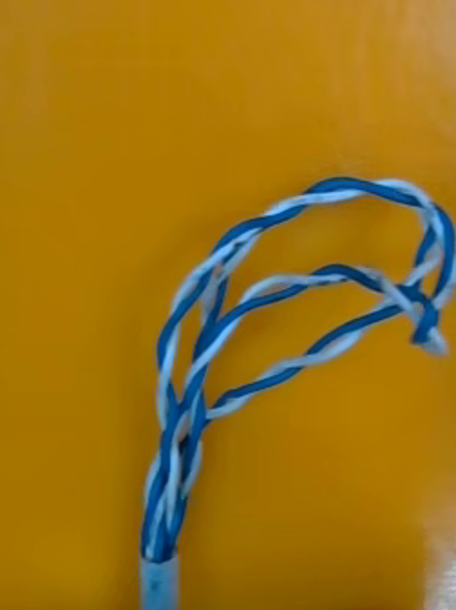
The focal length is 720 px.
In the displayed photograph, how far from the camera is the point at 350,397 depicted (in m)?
0.10

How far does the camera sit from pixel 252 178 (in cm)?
8.8

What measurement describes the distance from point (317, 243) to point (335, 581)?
0.05 m

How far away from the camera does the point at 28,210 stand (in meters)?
0.09

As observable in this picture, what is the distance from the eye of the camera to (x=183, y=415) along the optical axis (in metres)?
0.09

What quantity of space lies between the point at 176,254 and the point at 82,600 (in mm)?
52

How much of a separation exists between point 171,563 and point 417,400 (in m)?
0.04

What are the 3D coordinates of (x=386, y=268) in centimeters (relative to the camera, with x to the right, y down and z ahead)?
(2.0, -0.5, 9.2)

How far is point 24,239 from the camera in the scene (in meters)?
0.09

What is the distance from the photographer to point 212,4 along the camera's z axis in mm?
83

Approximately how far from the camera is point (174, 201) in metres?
0.09

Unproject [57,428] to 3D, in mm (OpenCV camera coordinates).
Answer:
(-23, 16, 95)

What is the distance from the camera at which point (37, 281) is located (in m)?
0.09

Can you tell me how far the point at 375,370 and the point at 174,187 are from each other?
0.04m

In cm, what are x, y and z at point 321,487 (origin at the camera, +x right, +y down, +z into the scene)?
(1.3, 2.6, 10.0)

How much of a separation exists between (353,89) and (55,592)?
8.0 centimetres

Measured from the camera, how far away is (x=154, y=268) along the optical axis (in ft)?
0.30

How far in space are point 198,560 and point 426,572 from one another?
0.113ft
